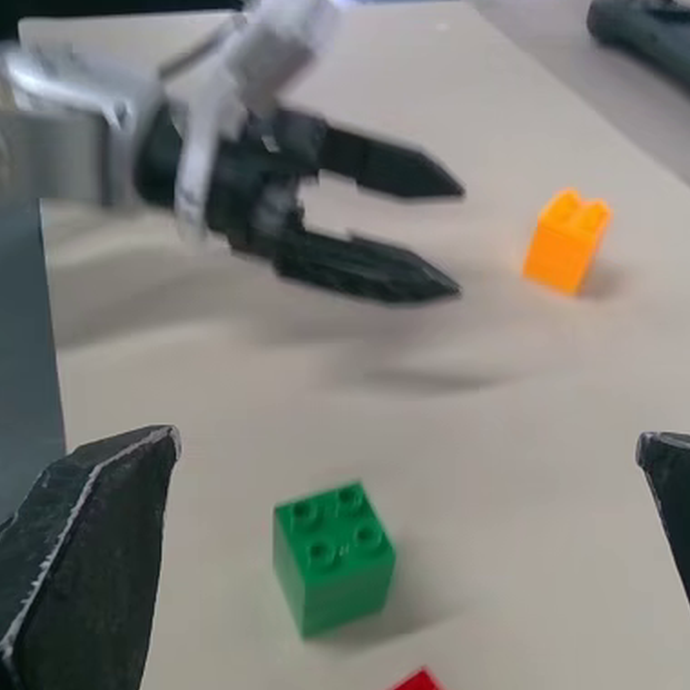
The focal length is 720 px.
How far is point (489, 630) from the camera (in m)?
0.244
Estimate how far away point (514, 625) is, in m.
0.246
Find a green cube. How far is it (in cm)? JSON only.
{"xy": [333, 545], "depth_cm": 22.0}
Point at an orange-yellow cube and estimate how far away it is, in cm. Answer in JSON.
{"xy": [571, 226], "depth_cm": 35.9}
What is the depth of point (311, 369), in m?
0.323
